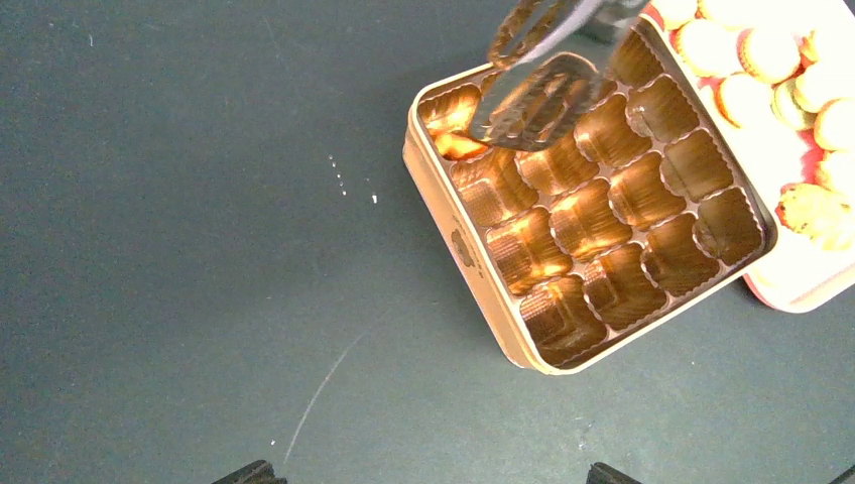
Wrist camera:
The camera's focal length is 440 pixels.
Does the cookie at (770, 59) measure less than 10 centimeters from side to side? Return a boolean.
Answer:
true
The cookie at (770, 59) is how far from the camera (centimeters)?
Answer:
around 34.6 centimeters
